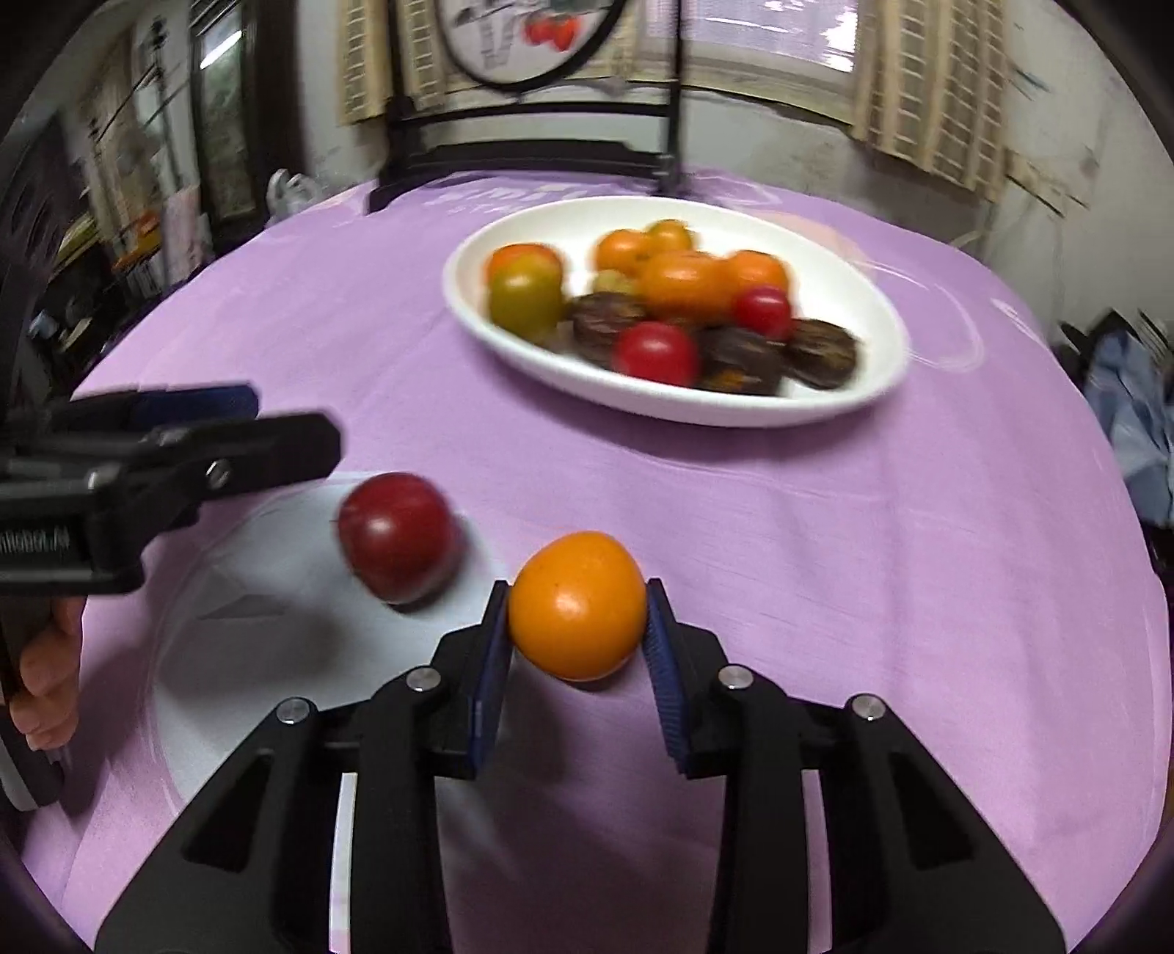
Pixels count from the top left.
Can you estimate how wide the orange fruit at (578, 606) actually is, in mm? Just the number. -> 33
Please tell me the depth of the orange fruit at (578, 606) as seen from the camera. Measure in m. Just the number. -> 0.097
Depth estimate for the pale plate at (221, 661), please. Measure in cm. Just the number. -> 11.2
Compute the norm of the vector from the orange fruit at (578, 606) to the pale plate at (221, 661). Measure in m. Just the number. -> 0.132
